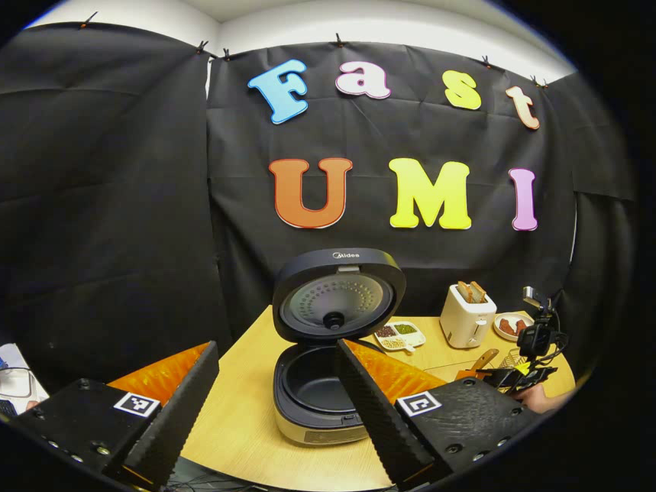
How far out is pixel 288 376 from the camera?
364 millimetres

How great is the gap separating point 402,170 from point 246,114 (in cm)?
67.0

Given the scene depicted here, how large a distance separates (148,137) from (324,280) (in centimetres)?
80.5

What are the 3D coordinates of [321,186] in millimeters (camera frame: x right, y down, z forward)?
(-18, -250, 875)

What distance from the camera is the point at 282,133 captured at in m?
0.845

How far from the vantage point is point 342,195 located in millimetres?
875

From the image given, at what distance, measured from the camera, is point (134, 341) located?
0.600m

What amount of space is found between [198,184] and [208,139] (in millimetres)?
233

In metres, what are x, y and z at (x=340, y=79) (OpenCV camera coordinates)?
(0.088, -0.750, 0.762)

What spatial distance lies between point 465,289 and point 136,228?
1057mm

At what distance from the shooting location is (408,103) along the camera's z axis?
0.771m

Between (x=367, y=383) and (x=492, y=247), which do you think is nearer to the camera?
(x=367, y=383)

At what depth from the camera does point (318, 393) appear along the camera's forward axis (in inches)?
15.70

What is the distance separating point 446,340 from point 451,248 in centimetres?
39.2

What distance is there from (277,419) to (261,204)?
0.809 m

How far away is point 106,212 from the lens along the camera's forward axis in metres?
0.505

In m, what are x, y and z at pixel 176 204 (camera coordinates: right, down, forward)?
(-0.540, -0.172, 0.746)

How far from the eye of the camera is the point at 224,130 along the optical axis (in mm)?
831

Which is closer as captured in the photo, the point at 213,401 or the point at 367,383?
the point at 367,383

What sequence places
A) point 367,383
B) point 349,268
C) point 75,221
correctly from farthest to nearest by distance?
point 75,221 → point 349,268 → point 367,383

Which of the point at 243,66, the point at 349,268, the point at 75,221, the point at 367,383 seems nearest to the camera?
the point at 367,383

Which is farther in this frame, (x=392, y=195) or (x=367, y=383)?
(x=392, y=195)

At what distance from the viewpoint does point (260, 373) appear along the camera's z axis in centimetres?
50.2
